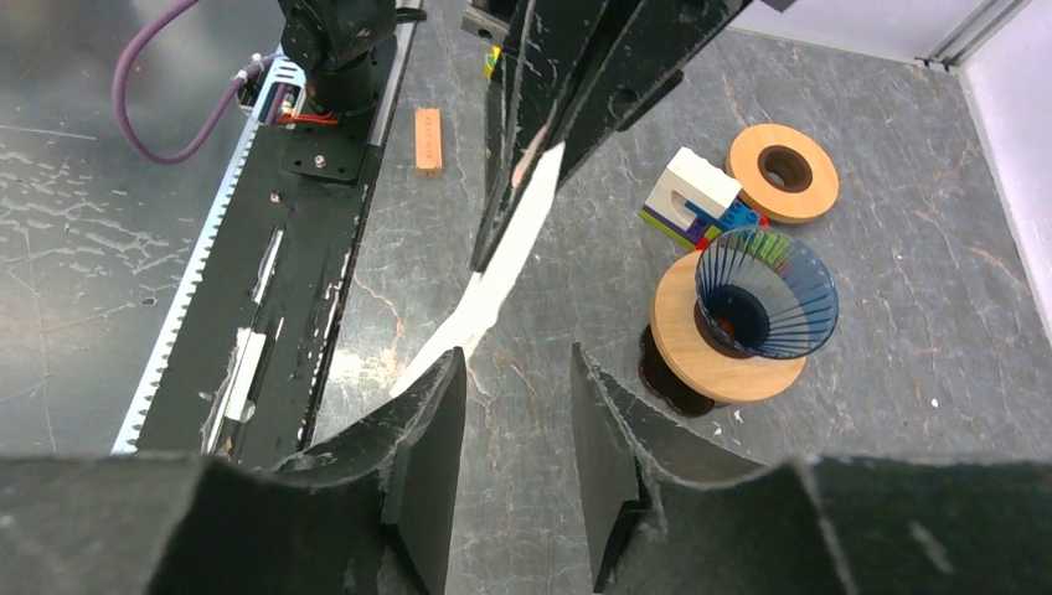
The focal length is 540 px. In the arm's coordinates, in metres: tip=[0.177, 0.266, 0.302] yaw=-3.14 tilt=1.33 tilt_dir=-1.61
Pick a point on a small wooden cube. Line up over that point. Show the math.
Small wooden cube: at (428, 120)
Where the gripper would land: (460, 479)
Offset right in the picture ≈ -0.049 m
Offset up in the picture ≈ 0.336 m
Picture right, in the arm's axes = (cos(yaw), sin(yaw)) = (cos(-3.14), sin(-3.14)) = (-1.000, -0.002)
Picture up, in the arm's axes = (-sin(yaw), cos(yaw)) = (0.002, -1.000)
Move = offset right × picture right + offset up × picture up = -0.049 × (-1.000, -0.002) + 0.336 × (0.002, -1.000) = (0.050, -0.336) m
New position = tip + move = (0.177, 0.266) + (0.050, -0.336) = (0.227, -0.070) m
Distance to move = √(0.050² + (-0.336)²) = 0.340 m
Lined up already (within 0.02 m)? 0.340 ≥ 0.02, so no
